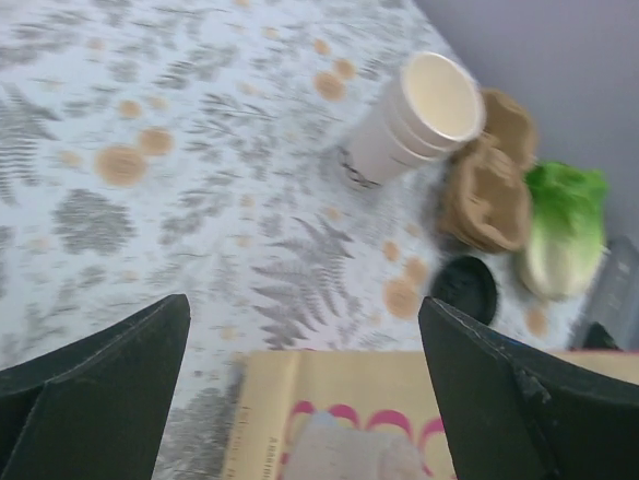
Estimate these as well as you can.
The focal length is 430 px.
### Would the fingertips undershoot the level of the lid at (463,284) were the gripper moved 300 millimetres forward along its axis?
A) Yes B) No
B)

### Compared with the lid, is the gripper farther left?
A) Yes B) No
A)

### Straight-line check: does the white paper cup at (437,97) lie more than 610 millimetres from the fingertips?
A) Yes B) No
B)

